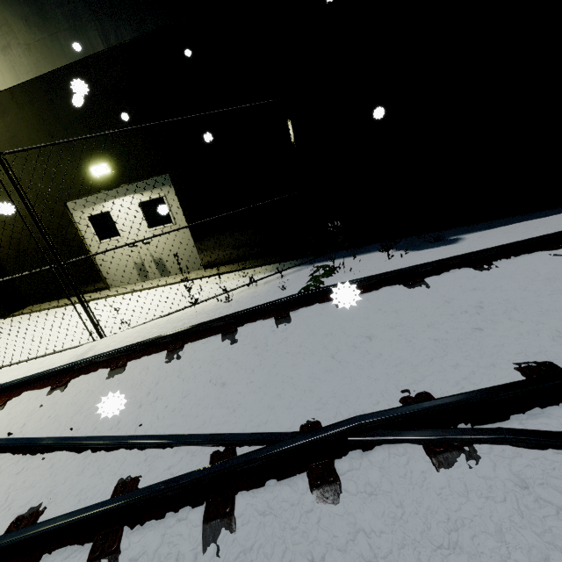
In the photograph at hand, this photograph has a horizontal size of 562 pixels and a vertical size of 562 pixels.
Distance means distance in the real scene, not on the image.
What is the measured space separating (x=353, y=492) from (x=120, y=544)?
1.38 m

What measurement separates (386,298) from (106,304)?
6742 millimetres

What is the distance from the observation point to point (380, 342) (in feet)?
9.01

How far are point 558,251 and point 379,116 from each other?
2.90 m

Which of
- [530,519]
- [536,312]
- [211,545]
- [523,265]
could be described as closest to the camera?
[530,519]

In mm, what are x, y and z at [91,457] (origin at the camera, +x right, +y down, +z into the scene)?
(-1563, 1461, 2320)

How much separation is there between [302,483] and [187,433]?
106cm

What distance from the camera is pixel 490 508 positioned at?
1415mm

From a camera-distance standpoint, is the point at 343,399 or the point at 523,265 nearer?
the point at 343,399

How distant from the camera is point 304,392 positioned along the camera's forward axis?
234 cm

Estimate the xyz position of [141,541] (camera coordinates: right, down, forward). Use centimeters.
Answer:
(-81, 151, 163)

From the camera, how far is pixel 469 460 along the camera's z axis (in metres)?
1.60

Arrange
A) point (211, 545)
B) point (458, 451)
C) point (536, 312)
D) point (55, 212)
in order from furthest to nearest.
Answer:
point (55, 212), point (536, 312), point (458, 451), point (211, 545)

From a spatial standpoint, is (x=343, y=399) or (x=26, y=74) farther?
(x=26, y=74)

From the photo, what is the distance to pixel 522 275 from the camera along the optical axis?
3209 millimetres

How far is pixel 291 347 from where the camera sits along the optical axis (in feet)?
9.96

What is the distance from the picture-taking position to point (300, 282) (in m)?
4.64

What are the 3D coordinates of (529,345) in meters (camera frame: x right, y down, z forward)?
(1.97, 0.51, 2.23)

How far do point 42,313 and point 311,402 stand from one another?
8832mm

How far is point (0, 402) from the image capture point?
343 cm

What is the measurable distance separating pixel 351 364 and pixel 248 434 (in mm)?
1065

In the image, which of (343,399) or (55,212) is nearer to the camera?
(343,399)

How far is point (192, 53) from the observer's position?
5.61 metres
